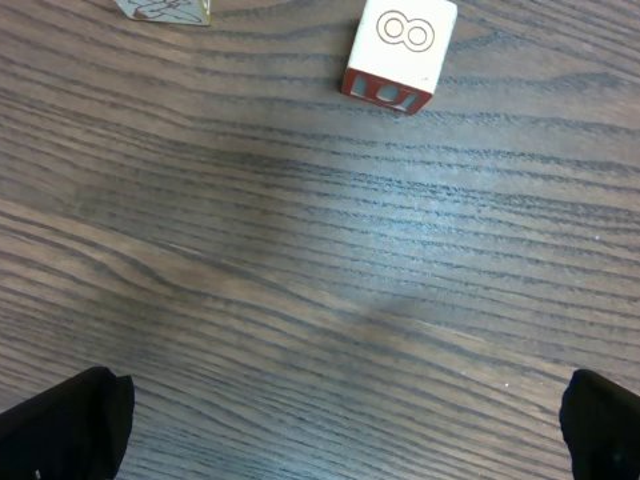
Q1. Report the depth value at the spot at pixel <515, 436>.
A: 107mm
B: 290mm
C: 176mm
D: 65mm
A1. C

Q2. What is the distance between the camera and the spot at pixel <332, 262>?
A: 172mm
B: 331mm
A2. A

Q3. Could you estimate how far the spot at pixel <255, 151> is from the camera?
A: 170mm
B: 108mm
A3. A

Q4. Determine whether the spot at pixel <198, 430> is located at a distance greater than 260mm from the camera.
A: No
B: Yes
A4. A

